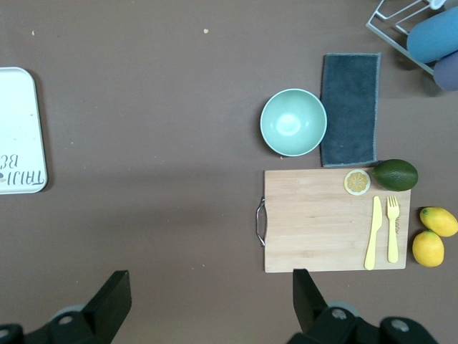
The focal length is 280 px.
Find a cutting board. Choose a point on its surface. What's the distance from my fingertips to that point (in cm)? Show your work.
Where the fingertips would meet: at (212, 274), depth ≈ 16.4 cm
Cutting board: at (333, 218), depth ≈ 62.2 cm
Forward = object depth - fingertip depth = 62.2 - 16.4 = 45.8 cm
Right of the fingertips ≈ 24.1 cm
Down from the fingertips ≈ 4.3 cm
Distance = √(forward² + right² + down²) = √(45.8² + 24.1² + 4.3²) = 51.9 cm
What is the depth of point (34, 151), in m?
0.598
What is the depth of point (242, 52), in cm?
58.2
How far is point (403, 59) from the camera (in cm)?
58.8
